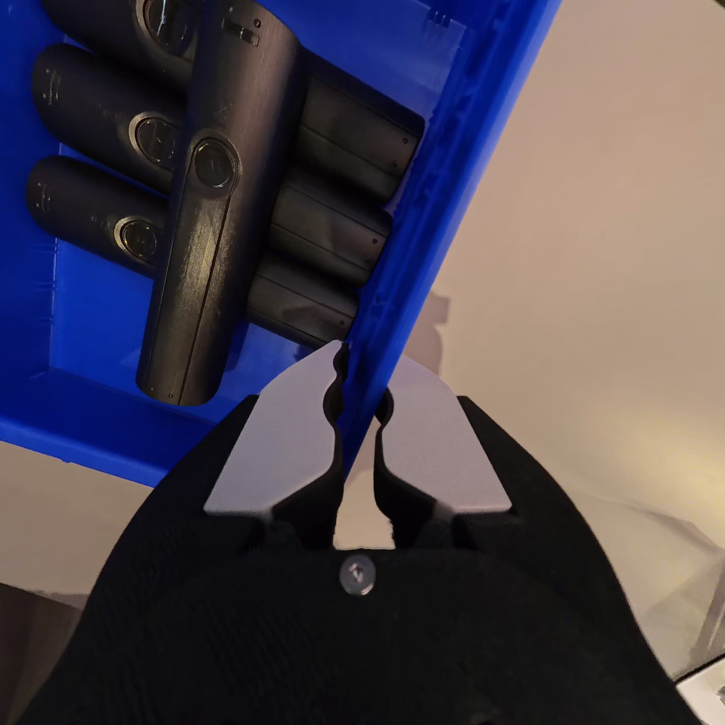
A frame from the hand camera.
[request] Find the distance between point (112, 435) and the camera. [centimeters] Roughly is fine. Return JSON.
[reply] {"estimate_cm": 18}
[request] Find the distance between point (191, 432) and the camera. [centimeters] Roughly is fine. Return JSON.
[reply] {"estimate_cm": 20}
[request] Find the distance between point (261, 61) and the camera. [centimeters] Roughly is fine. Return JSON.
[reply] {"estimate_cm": 11}
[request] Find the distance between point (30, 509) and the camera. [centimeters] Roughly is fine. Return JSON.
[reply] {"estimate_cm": 25}
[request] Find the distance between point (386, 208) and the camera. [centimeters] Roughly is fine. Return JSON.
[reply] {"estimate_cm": 16}
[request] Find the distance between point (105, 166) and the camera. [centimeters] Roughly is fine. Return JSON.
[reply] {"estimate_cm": 16}
